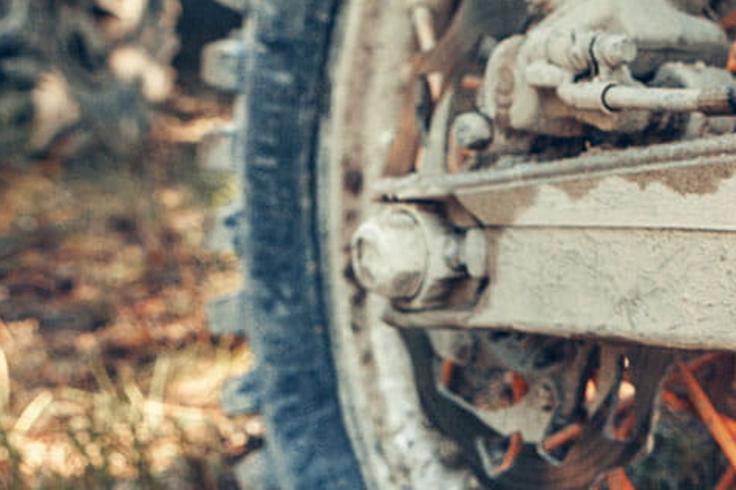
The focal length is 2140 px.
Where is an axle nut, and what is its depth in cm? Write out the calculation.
Position in the image: (416, 257)
Endpoints: (353, 249), (486, 263)
Apparent size = sqrt((486 - 353)^2 + (263 - 249)^2) = 134 px
True size ≈ 5.1 cm
Distance from the camera = focal length * true size / apparent size = 2140 * 5.1 / 134 = 81.4 cm
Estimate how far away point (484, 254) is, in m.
0.818
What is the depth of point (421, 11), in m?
0.952
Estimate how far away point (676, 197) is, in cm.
73.1
